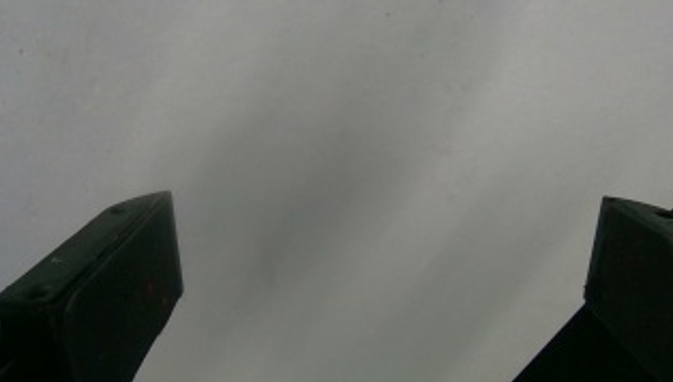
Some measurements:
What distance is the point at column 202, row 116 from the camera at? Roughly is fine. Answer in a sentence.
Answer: The range from the camera to the point at column 202, row 116 is 14 cm.
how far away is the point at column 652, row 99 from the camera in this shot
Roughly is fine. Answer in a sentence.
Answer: The point at column 652, row 99 is at a depth of 18 cm.
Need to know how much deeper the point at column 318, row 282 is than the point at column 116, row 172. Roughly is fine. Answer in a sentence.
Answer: The distance from the camera to the point at column 318, row 282 minus the distance to the point at column 116, row 172 comes out to 3 cm.
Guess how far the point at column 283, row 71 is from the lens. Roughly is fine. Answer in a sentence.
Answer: The estimated depth of the point at column 283, row 71 from the camera is 14 cm.
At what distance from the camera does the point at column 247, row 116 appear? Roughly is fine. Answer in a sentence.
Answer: The point at column 247, row 116 is at a depth of 14 cm.
